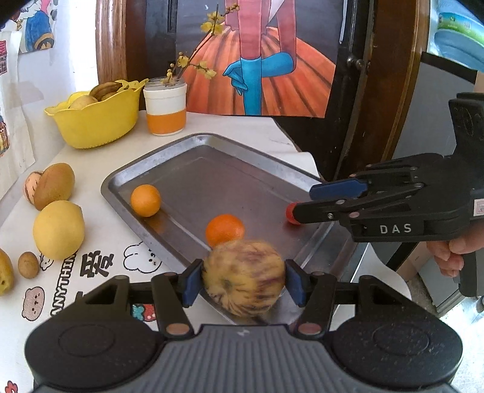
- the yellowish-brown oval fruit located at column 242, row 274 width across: 0.047 metres
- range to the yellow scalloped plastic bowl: 0.293 metres
